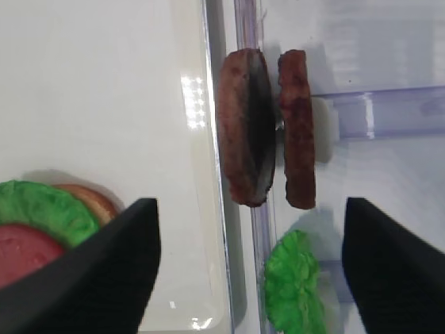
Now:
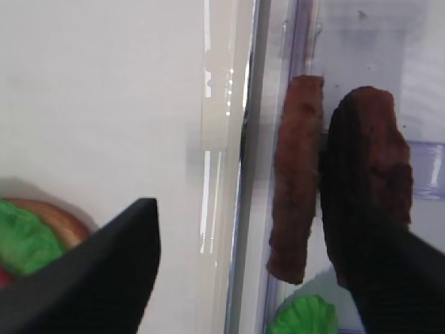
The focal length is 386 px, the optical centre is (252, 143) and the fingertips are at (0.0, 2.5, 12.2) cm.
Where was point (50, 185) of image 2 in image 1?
[78, 171]
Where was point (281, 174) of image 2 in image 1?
[220, 120]
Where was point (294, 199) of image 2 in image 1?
[229, 136]
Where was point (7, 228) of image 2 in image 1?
[49, 204]
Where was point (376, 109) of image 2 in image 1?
[288, 64]
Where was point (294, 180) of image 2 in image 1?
[227, 122]
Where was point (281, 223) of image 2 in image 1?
[225, 157]
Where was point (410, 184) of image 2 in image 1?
[309, 112]
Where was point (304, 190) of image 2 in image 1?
[234, 129]
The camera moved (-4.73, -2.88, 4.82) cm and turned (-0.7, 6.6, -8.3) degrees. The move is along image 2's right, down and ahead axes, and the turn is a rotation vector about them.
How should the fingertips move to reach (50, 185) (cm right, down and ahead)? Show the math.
Match in image 1: (78, 171)
Lens distortion: small
With the camera's turn undone = (78, 171) rotated by (0.7, -6.6, 8.3) degrees = (19, 138)
Shift in y = 138 - 185 = -47 px
Pixels from centre = 138 - 143 = -5 px
Depth = (focal length * move down - pixels from centre * move ahead) / shift = (386 * (-2.88) - (-5) * 4.82) / (-47) = (-1111.68 - (-24.1)) / (-47) = -1087.58 / (-47) = 23.1 cm
Right of the camera = (x - centre x) * depth / focal length = (50 - 252) * 23.1 / 386 = -12.1 cm
Down from the camera = (y - centre y) * depth / focal length = (185 - 143) * 23.1 / 386 = 2.5 cm
From the fingertips = (right, down, depth) - fingertips = (-12.1, 2.5, 23.1) - (0.0, 2.5, 12.2) = (-12.1, 0.0, 10.9) cm
Between the fingers? no
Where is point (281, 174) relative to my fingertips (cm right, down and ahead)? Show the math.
Match in image 1: (220, 120)
Lens distortion: small
With the camera's turn undone = (220, 120) rotated by (0.7, -6.6, 8.3) degrees = (179, 107)
Shift in x = 179 - 281 = -102 px
Pixels from centre = 179 - 252 = -73 px
Depth = (focal length * move right - pixels from centre * move ahead) / shift = (386 * (-4.73) - (-73) * 4.82) / (-102) = (-1825.78 - (-351.86)) / (-102) = -1473.92 / (-102) = 14.5 cm
Right of the camera = (x - centre x) * depth / focal length = (281 - 252) * 14.5 / 386 = 1.1 cm
Down from the camera = (y - centre y) * depth / focal length = (174 - 143) * 14.5 / 386 = 1.2 cm
From the fingertips = (right, down, depth) - fingertips = (1.1, 1.2, 14.5) - (0.0, 2.5, 12.2) = (1.1, -1.3, 2.3) cm
Between the fingers? no
